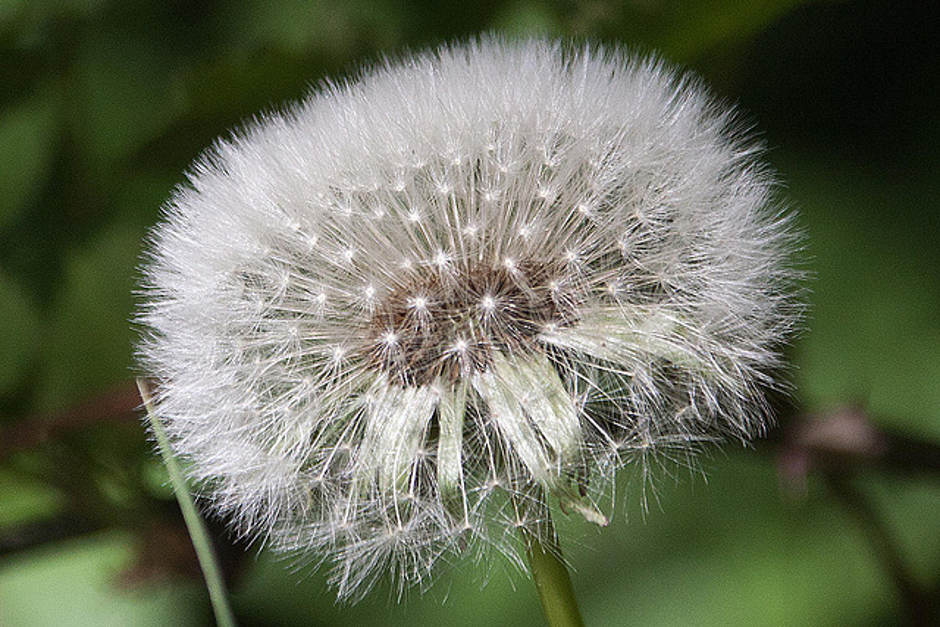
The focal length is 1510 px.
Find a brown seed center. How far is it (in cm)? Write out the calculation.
Location: (464, 319)
Edge pixels: (366, 350), (569, 291)
Size in the image = sqrt((569 - 366)^2 + (350 - 291)^2) = 211 px
Real size: about 1.4 cm
Distance from the camera = focal length * real size / size in the image = 1510 * 1.4 / 211 = 10.0 cm
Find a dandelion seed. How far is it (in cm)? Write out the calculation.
Location: (461, 300)
Edge pixels: (157, 401), (774, 203)
Size in the image = sqrt((774 - 157)^2 + (401 - 203)^2) = 648 px
Real size: about 4.4 cm
Distance from the camera = focal length * real size / size in the image = 1510 * 4.4 / 648 = 10.3 cm
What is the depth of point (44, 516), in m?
0.14
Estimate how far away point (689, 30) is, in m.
0.12
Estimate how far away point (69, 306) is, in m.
0.14
